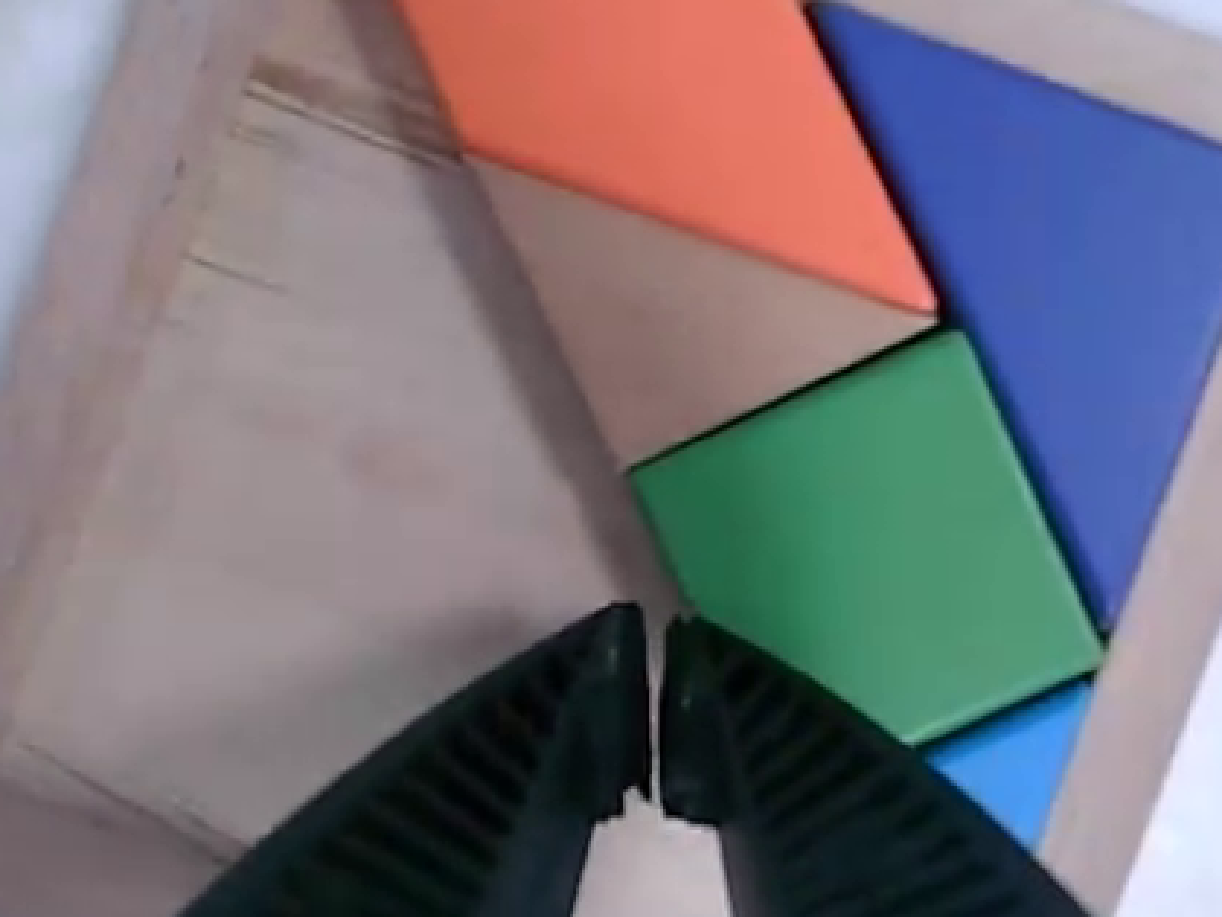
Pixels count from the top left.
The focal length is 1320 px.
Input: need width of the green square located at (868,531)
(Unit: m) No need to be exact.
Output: 0.03m
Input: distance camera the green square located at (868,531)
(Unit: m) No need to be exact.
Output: 0.13m
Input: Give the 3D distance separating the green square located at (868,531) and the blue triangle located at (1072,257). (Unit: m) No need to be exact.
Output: 0.03m
